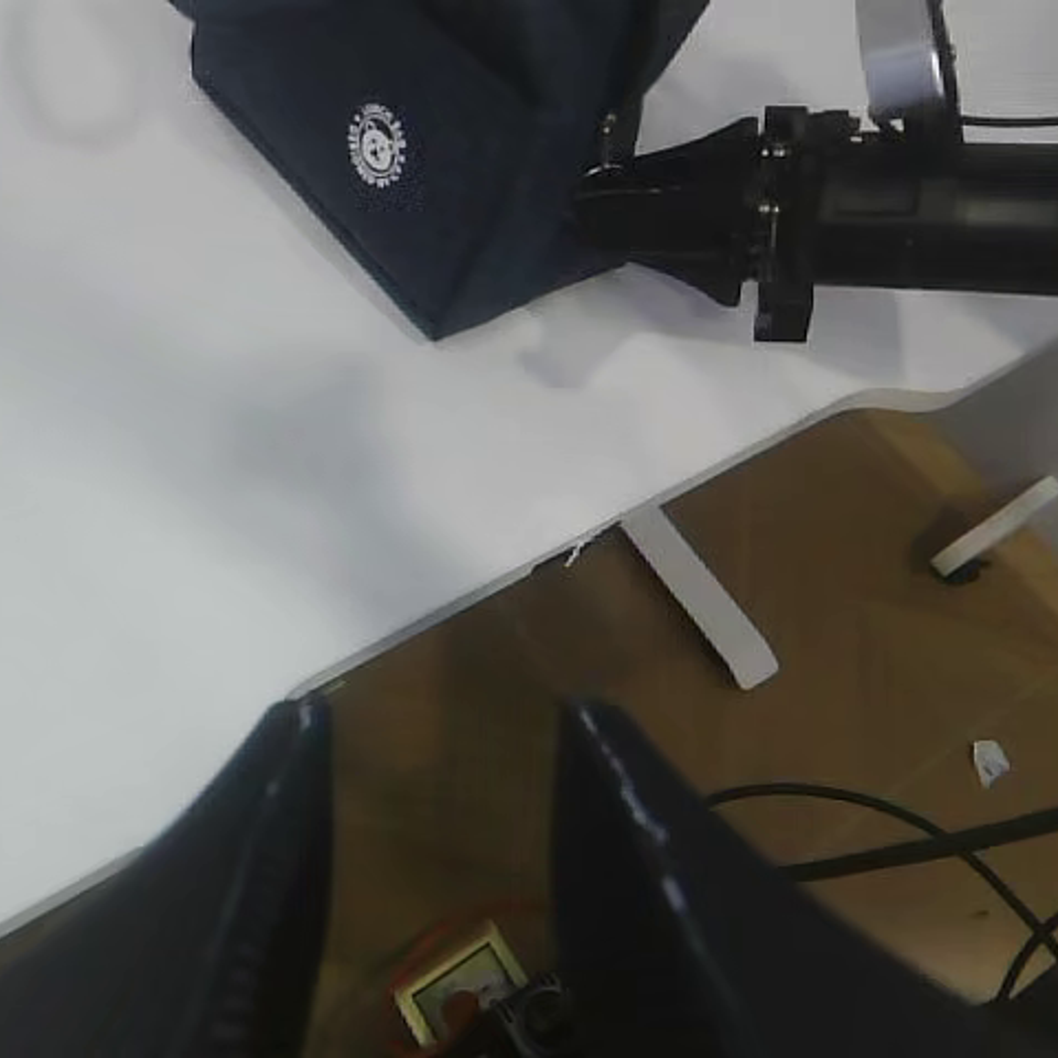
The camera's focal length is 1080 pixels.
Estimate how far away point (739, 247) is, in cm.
41.0
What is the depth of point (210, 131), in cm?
55.7
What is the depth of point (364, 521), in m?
0.45
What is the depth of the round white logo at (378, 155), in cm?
44.8
